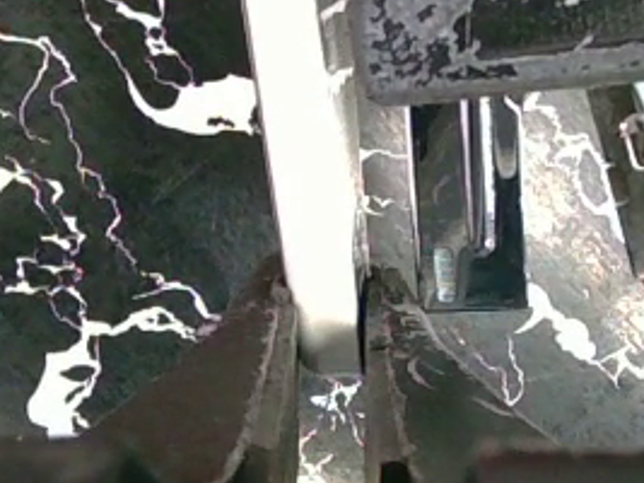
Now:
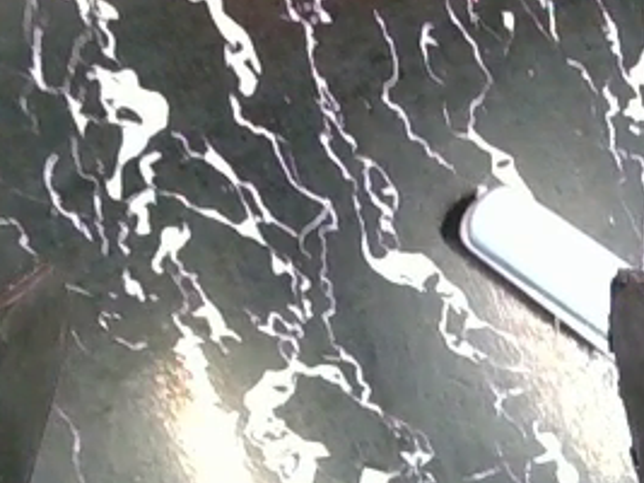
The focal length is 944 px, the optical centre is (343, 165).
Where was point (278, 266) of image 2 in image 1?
[0, 178]
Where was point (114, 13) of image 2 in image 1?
out of view
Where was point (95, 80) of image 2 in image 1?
out of view
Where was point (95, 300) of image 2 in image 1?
out of view
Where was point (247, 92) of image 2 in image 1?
out of view
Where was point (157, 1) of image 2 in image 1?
out of view
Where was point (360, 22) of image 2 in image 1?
out of view
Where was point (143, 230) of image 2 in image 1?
out of view
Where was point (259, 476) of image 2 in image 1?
out of view
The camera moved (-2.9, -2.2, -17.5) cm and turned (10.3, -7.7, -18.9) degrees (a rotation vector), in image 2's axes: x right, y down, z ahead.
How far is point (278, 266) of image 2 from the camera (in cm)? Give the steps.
Same point in image 1: (0, 178)
Lens distortion: small
Corrected for the turn = (0, 178) rotated by (-10.3, 7.7, 18.9) degrees = (120, 254)
Disparity in x = 120 - 278 = -158 px
Pixels from centre = 120 - 343 = -223 px
Depth = (focal length * move right - pixels from centre * move ahead) / disparity = (944 * (-2.9) - (-223) * (-17.5)) / (-158) = (-2737.6 - 3902.5) / (-158) = -6640.1 / (-158) = 42.0 cm
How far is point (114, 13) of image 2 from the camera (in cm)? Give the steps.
Same point in image 1: out of view, so can't triangulate
Depth ≈ 42.5 cm
